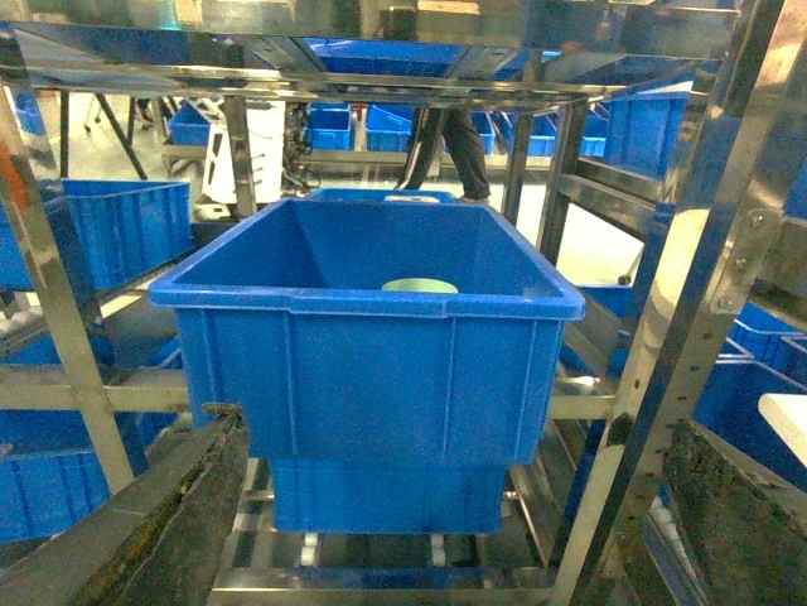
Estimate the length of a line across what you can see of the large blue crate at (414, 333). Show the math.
Actual size ≈ 31.1 cm
Opposite edges: (179, 325), (560, 338)
Size in the image = sqrt((560 - 179)^2 + (338 - 325)^2) = 381 px
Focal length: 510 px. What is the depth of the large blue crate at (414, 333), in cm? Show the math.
Depth = focal length * actual size / size in the image = 510 * 31.1 / 381 = 41.6 cm
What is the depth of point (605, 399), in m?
0.63
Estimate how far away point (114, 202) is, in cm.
89.5
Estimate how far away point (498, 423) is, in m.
0.45
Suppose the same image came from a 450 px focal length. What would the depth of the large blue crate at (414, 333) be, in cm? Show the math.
Depth = focal length * actual size / size in the image = 450 * 31.1 / 381 = 36.7 cm
